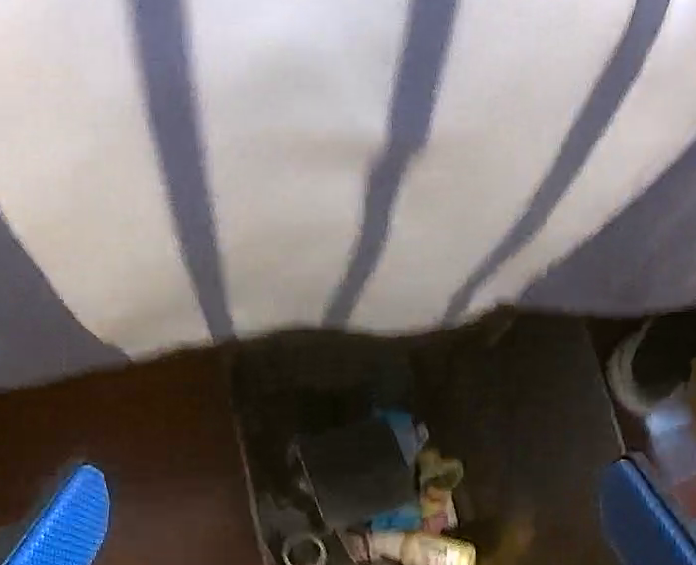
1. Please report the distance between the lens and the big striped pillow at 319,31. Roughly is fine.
Around 0.11 m.
